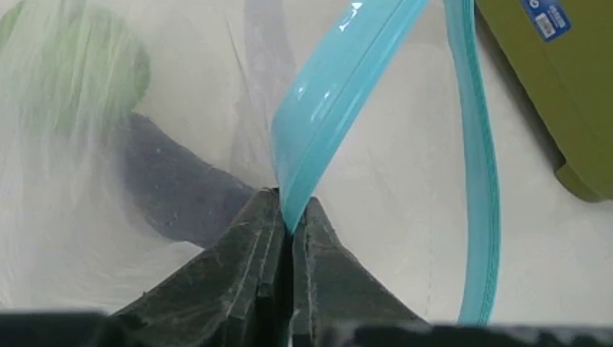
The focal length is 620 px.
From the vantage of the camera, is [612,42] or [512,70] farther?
[512,70]

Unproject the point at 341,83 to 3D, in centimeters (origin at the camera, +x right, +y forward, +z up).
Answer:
(0.7, 12.7, 1.8)

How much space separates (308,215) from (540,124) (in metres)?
0.421

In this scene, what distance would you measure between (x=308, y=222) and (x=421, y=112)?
1.152 feet

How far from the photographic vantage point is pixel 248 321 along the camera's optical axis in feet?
0.265

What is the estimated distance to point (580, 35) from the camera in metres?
0.412

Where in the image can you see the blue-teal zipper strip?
[370, 45]

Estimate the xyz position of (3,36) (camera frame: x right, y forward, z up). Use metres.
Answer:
(-0.170, 0.344, 0.077)

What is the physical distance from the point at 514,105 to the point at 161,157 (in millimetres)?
300

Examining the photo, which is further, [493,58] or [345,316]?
[493,58]

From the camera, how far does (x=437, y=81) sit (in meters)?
0.471

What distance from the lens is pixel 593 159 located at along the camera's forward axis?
447 millimetres

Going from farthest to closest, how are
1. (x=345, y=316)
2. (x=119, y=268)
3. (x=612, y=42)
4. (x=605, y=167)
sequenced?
(x=605, y=167) → (x=612, y=42) → (x=119, y=268) → (x=345, y=316)

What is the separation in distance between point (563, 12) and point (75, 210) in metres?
0.334

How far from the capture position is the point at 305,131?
12.5 centimetres

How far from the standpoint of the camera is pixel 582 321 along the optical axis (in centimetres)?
45.8

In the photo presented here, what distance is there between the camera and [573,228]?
0.483 m

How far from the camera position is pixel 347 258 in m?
0.103
